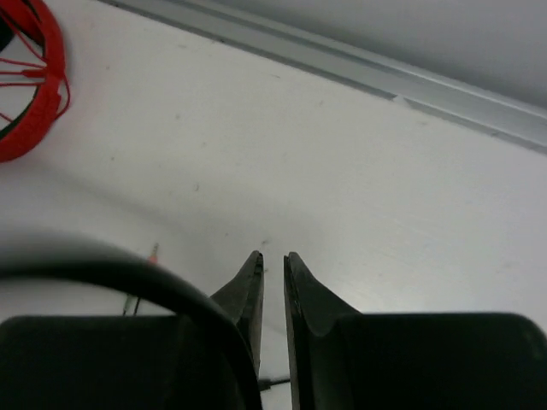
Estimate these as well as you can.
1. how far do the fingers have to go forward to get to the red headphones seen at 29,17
Approx. 283 mm.
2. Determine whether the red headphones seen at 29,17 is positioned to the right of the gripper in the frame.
No.
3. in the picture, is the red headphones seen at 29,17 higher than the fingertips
Yes.
